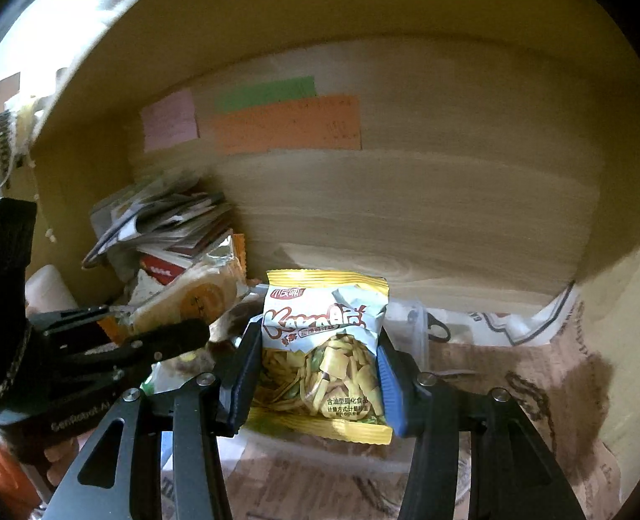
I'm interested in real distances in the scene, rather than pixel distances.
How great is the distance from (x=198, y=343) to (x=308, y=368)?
0.258 ft

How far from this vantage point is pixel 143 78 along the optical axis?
0.777ft

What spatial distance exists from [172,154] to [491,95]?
458 millimetres

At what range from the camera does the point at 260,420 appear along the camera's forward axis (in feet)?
0.30

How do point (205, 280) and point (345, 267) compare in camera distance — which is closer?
point (205, 280)

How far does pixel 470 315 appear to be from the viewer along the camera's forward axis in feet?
1.00

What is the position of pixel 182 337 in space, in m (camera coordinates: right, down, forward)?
(-0.077, 0.043, 0.125)

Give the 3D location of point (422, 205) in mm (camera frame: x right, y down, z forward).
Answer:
(116, -63, 273)

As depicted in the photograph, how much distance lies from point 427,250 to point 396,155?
0.12 meters

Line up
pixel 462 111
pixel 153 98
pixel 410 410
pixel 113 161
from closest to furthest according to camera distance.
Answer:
pixel 410 410
pixel 462 111
pixel 153 98
pixel 113 161

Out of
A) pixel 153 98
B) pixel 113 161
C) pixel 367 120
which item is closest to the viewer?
pixel 367 120

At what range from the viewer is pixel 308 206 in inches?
12.89

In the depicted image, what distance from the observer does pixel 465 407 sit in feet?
0.21

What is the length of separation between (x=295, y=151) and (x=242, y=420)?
29.0cm

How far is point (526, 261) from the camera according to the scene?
0.810 ft

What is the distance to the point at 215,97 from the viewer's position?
28.0 centimetres

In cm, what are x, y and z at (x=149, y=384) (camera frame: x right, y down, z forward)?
(-13.4, 9.7, 15.2)

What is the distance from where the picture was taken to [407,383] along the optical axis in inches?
2.93

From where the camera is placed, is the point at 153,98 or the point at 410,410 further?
the point at 153,98

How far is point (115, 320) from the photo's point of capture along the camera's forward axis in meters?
0.13

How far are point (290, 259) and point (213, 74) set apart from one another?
297 mm

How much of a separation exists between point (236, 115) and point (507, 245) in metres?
0.38

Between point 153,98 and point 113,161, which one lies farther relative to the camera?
point 113,161
